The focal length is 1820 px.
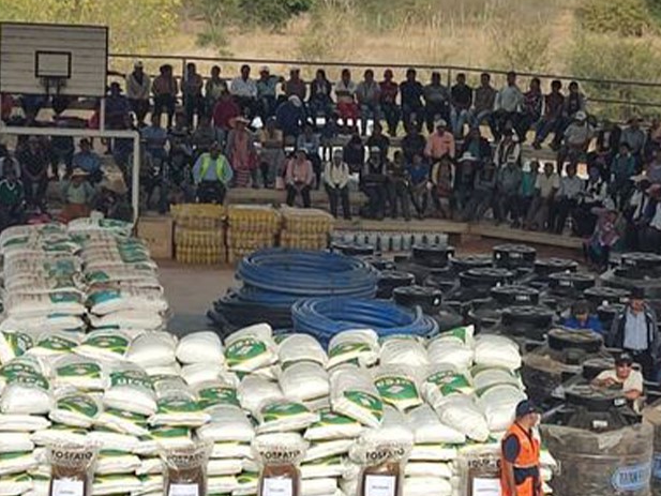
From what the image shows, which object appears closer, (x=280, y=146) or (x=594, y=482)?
(x=594, y=482)

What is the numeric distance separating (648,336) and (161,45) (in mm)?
30337

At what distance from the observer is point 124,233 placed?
19.5 m

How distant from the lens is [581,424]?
1390 cm

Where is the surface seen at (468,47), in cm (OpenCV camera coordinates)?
(381, -553, 5030)

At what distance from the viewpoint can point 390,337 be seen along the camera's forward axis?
49.4ft

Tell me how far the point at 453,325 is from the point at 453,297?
4.29ft

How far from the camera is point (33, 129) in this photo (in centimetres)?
2624

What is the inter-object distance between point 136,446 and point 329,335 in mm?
3839

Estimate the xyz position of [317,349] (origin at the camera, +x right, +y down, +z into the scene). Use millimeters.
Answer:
(-102, 805, 14406)

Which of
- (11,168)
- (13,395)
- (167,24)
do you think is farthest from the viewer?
(167,24)

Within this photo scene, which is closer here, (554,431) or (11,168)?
(554,431)

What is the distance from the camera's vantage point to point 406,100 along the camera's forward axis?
1145 inches

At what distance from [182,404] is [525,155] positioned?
56.4 ft

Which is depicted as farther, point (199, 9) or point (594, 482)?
point (199, 9)

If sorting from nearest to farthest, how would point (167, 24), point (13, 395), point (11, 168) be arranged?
point (13, 395)
point (11, 168)
point (167, 24)

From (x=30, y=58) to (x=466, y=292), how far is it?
10.5 metres

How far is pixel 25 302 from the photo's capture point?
15917 mm

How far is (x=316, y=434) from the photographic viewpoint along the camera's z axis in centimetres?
1270

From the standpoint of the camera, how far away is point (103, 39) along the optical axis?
27.2 metres

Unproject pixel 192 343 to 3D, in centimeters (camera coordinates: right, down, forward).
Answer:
(-108, 75, 1427)

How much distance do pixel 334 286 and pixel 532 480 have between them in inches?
243

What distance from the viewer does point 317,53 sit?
158 ft
